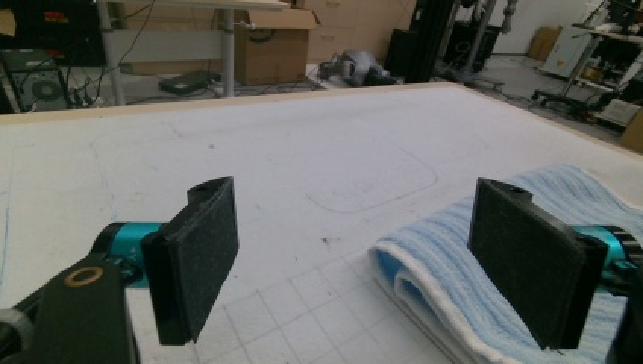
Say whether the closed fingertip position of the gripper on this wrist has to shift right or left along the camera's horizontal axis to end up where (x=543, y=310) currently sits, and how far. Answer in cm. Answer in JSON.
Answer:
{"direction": "right", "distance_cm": 3.9}

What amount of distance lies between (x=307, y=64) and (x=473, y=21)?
184.5 centimetres

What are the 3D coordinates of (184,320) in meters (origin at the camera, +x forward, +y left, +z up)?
(0.067, 0.028, -0.028)

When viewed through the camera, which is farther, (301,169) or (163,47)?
(163,47)

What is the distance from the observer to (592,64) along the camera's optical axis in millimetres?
3289

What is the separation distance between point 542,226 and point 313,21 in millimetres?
2511

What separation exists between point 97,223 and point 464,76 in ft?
11.985

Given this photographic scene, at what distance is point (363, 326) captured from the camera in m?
0.175

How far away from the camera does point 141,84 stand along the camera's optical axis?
210.4 cm

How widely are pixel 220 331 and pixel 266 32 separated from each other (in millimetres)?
2335

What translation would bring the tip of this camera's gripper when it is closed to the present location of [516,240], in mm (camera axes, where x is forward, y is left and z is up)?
(-32, -39, -7)

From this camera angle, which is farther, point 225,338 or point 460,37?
point 460,37

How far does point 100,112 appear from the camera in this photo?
337mm

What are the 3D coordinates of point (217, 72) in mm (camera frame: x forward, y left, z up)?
(2283, 724, 765)

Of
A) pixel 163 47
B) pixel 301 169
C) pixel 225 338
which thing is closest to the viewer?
pixel 225 338

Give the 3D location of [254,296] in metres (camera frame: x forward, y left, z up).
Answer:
(0.181, 0.037, -0.063)

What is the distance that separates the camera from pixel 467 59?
10.869 ft

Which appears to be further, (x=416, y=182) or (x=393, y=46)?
(x=393, y=46)

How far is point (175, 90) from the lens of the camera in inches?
80.74

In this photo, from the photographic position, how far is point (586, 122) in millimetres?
2839

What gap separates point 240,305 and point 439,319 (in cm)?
10.6

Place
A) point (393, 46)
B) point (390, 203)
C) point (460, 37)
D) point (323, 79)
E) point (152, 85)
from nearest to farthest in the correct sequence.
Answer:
point (390, 203), point (152, 85), point (323, 79), point (393, 46), point (460, 37)

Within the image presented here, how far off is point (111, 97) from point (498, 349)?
2.068 meters

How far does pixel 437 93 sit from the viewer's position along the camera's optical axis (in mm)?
586

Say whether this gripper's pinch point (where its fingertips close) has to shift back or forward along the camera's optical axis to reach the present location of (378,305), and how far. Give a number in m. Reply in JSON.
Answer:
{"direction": "forward", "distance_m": 0.074}

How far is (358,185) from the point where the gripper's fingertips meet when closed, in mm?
179

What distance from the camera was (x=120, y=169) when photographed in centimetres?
26.1
